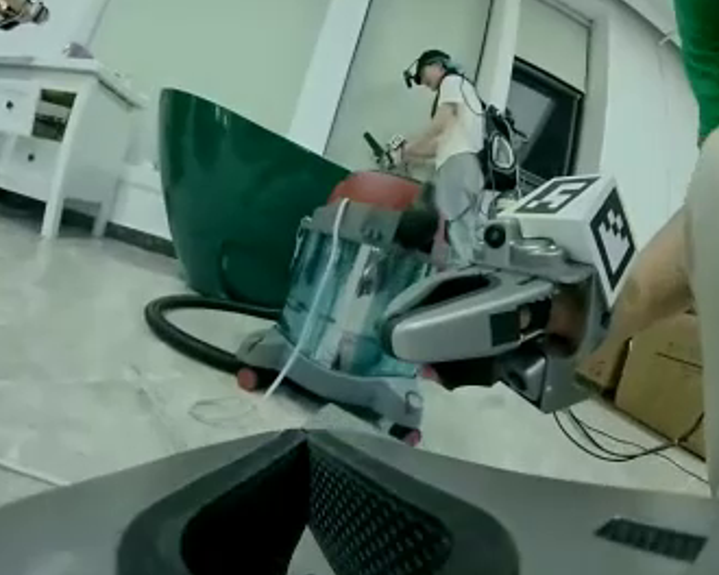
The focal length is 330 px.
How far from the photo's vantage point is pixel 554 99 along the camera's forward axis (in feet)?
6.791

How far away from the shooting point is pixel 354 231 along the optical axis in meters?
0.537

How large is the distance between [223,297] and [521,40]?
252.4 cm

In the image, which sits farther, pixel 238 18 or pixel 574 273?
pixel 238 18

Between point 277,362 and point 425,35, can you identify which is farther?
point 425,35

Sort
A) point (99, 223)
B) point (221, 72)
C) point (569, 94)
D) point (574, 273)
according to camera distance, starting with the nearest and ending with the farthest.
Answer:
point (574, 273)
point (99, 223)
point (221, 72)
point (569, 94)

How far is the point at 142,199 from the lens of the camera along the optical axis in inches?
58.83

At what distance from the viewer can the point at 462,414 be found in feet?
2.580

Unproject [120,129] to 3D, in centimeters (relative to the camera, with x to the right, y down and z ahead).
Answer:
(-120.0, -82.0, 131.0)

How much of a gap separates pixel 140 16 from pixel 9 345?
91.17 inches

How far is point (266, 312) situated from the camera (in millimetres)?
1071

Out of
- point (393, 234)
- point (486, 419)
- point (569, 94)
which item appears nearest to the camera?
point (393, 234)

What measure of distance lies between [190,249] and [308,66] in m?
1.401

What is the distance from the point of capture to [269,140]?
0.905 metres

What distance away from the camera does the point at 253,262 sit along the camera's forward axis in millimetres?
1050

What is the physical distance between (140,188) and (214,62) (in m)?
0.897

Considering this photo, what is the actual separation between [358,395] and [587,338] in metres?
0.413

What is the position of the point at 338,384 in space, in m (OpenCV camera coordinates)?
(-0.033, 0.166, 0.554)

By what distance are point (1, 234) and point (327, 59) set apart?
5.795 ft

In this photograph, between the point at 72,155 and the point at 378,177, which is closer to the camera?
the point at 378,177

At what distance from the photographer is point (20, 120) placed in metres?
0.774

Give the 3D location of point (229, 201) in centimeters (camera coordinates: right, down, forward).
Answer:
(-39.6, -26.8, 94.6)

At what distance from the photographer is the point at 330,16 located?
152.6 cm
